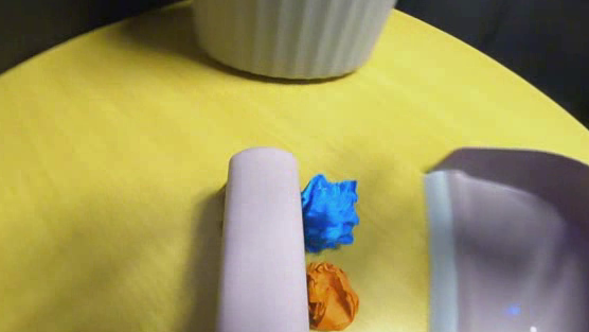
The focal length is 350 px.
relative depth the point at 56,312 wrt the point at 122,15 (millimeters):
-210
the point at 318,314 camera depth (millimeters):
151
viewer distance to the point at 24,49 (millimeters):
264
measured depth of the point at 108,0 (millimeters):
303
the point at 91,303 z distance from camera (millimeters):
140
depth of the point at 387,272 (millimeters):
181
